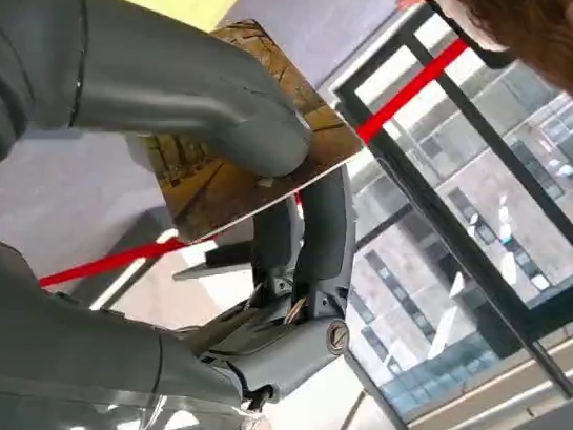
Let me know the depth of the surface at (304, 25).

~2.238 meters

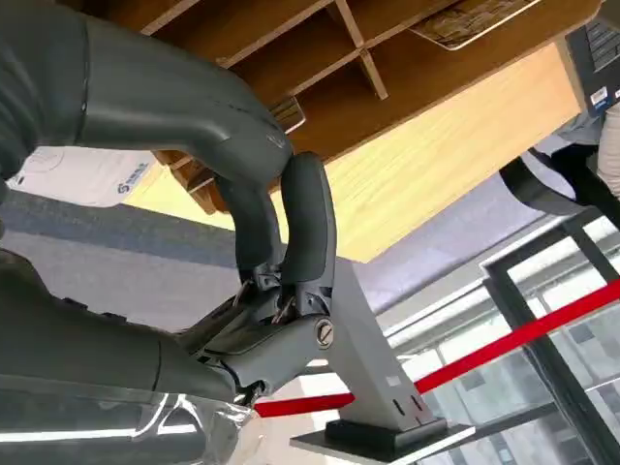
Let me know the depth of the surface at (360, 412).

~1.106 meters

